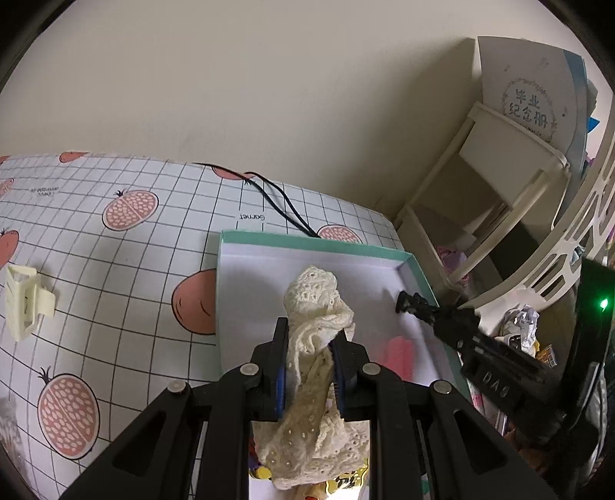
How far off is the teal-rimmed box @ (x=307, y=243) from the surface at (x=250, y=237)?
Options: 5.7cm | 3.8cm
5.7cm
Compared to the surface at (x=206, y=339), how much farther from the lens is the teal-rimmed box @ (x=307, y=243)?
Options: 6.9cm | 22.6cm | 10.2cm | 15.2cm
6.9cm
what is distance between the surface at (x=206, y=339) and the surface at (x=437, y=200)
Options: 24.0cm | 50.0cm
50.0cm
Estimate depth: the surface at (x=494, y=370).
Options: 9.0cm | 17.2cm | 4.7cm | 32.8cm
9.0cm
Distance from camera to the surface at (x=437, y=200) minus distance to the surface at (x=392, y=377): what is it?
Options: 24.0cm | 15.3cm | 37.5cm
37.5cm
Could you estimate how far the surface at (x=259, y=67) is from the camera?
Options: 17.8cm | 25.0cm
25.0cm
